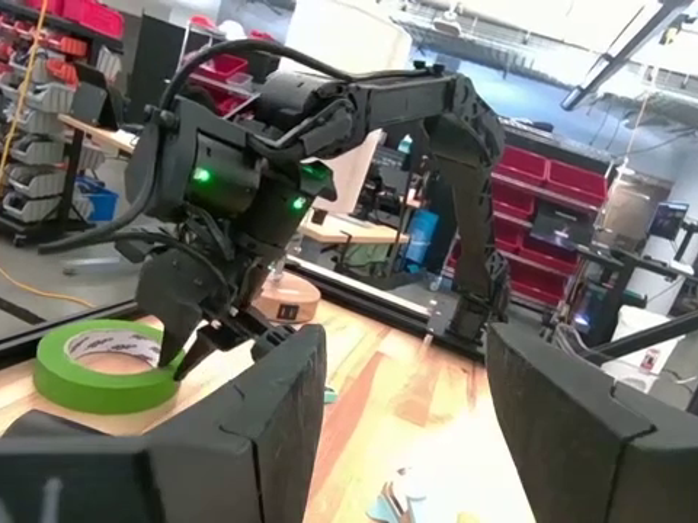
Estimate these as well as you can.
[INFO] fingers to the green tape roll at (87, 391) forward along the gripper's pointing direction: 21cm.
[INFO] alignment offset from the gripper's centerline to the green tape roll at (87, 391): Left 23cm / down 16cm.
